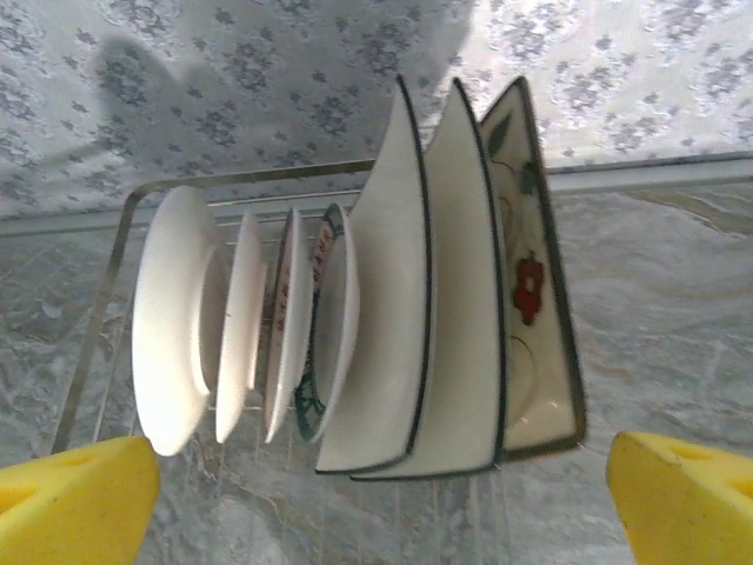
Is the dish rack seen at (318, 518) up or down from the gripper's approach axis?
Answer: down
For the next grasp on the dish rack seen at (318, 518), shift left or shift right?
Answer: left
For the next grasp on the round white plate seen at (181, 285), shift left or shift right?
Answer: left
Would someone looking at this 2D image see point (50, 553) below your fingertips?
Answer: Yes
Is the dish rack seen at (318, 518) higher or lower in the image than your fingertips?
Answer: Lower
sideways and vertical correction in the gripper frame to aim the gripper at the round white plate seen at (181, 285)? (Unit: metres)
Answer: left: 0.126, then down: 0.054
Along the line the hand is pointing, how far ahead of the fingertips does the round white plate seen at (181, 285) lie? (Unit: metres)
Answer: 0.196
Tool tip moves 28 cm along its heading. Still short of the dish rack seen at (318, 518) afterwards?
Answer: No
